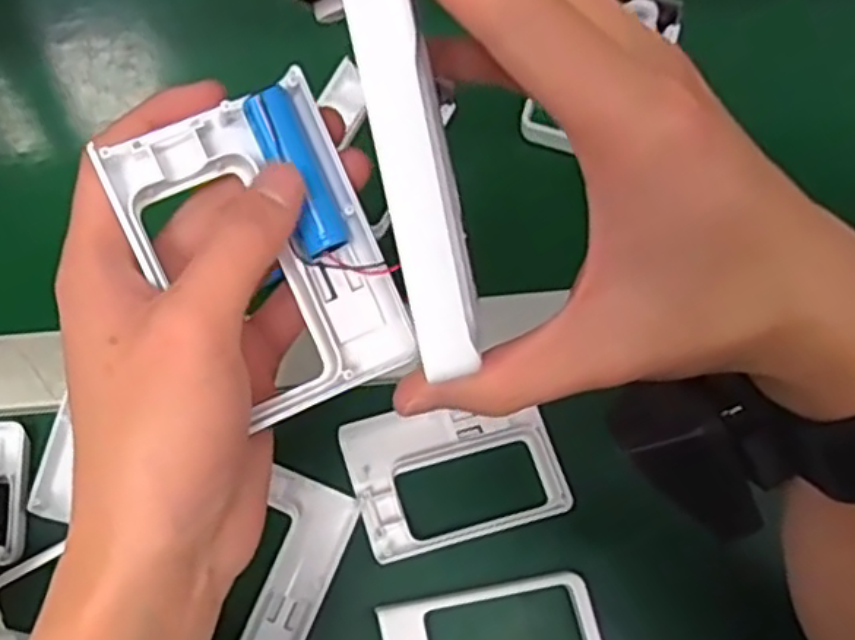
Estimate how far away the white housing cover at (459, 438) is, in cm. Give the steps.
Endpoints: (355, 497), (550, 442)
Physical size ~ 9.5 cm
Apparent size = sqrt((550 - 355)**2 + (497 - 442)**2) = 203 px
Focal length ~ 830 px
Depth = focal length * physical size / apparent size = 830 * 9.5 / 203 = 38.8 cm
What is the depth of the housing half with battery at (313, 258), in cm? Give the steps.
Endpoints: (193, 112), (321, 404)
Physical size ~ 9.3 cm
Apparent size = sqrt((321 - 193)**2 + (404 - 112)**2) = 319 px
Depth = focal length * physical size / apparent size = 830 * 9.3 / 319 = 24.2 cm
